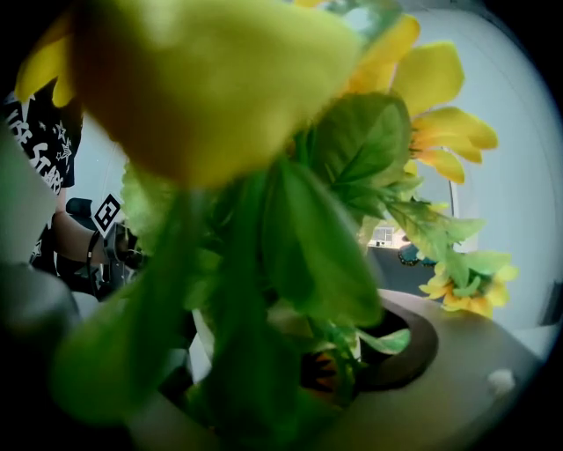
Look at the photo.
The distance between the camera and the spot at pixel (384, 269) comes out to 13.6 in.
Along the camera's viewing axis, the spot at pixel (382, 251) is 14.0 in out.
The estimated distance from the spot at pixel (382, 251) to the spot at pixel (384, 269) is 2.3 in.
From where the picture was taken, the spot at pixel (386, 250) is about 13.7 in away.
